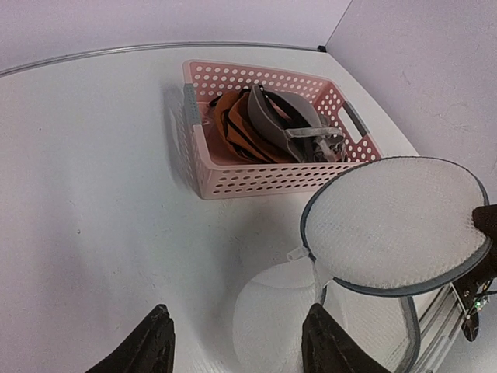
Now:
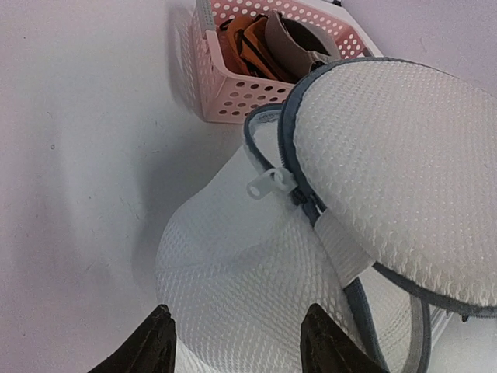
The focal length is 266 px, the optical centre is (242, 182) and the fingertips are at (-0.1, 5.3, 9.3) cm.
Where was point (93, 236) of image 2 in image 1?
[119, 302]
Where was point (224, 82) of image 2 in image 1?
[211, 172]
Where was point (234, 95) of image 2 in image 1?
[222, 180]
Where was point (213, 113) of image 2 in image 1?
[209, 194]
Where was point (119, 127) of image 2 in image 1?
[132, 211]
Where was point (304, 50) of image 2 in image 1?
[280, 130]
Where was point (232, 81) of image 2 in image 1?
[218, 171]
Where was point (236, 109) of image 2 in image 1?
[227, 188]
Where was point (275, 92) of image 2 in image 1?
[257, 171]
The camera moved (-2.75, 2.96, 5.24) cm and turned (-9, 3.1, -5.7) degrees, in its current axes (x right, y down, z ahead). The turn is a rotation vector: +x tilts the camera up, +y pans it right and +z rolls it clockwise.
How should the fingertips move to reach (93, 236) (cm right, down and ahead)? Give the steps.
In image 1: (119, 302)
Lens distortion: too large to triangulate
Estimated depth: about 19.5 cm
Right of the camera: about -12.4 cm
Down from the camera: about 4.5 cm
From the fingertips = (right, down, depth) - fingertips = (-12.4, 4.5, 19.5) - (-0.1, 5.3, 9.3) = (-12.3, -0.8, 10.2) cm
Is that point where the fingertips would close? no
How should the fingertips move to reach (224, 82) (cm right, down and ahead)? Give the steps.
In image 1: (211, 172)
Lens distortion: too large to triangulate
Estimated depth: about 22.0 cm
Right of the camera: about -1.6 cm
Down from the camera: about -8.7 cm
From the fingertips = (right, down, depth) - fingertips = (-1.6, -8.7, 22.0) - (-0.1, 5.3, 9.3) = (-1.5, -14.0, 12.7) cm
Is that point where the fingertips would close? no
